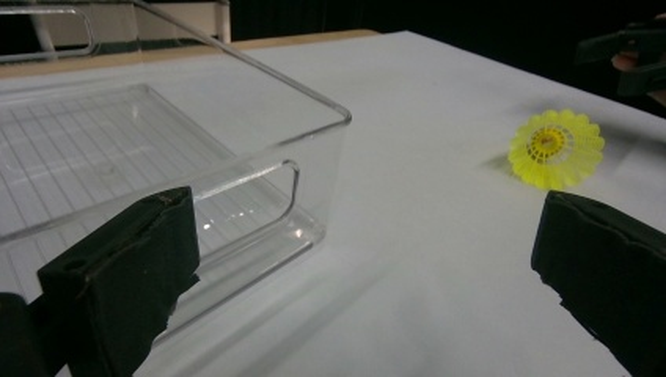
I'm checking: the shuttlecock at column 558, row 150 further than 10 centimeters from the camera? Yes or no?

Yes.

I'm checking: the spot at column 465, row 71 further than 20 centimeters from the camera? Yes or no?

Yes.

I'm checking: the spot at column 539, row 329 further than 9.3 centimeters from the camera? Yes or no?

Yes.

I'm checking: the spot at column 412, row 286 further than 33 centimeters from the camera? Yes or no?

No.

